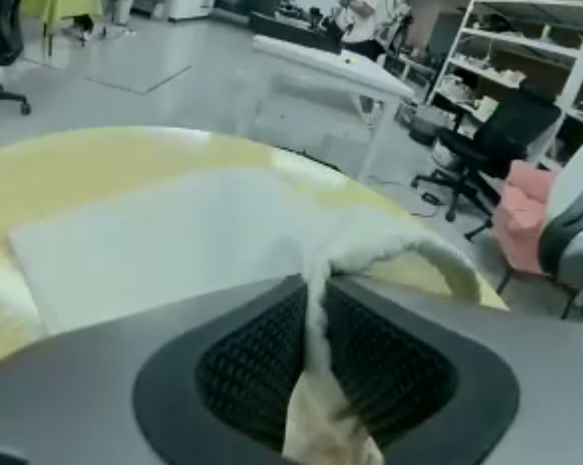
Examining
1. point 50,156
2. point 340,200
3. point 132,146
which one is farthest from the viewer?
point 340,200

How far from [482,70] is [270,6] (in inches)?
157.19

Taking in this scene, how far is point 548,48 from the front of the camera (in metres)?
1.72

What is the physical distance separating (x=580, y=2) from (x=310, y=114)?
262.3 cm

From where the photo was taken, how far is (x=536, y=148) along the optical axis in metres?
1.88

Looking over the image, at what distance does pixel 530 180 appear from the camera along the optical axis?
4.750ft

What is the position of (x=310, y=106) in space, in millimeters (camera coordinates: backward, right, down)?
(-1175, 76, -518)

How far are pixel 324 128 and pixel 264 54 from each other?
14.80 inches

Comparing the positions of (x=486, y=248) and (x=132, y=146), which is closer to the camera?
(x=132, y=146)

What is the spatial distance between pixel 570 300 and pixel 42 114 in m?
3.28

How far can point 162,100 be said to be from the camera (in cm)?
212.0

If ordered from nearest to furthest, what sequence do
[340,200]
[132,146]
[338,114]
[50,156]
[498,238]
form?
[50,156], [132,146], [340,200], [338,114], [498,238]

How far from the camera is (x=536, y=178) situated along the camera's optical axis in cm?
143.4

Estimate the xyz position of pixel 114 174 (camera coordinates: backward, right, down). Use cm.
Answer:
(-30.4, -19.3, -5.3)

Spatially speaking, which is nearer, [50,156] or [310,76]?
[50,156]

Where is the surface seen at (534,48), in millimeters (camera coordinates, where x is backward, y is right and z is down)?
(-1983, 2349, -1585)

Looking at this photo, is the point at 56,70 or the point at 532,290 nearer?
the point at 532,290

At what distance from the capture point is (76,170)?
0.28 m

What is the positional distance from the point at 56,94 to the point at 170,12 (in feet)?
13.92

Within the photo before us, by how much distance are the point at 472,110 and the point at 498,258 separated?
180.9cm

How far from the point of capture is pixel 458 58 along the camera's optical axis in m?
3.09

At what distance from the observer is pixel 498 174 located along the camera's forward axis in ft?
5.94

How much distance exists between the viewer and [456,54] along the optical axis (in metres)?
3.18
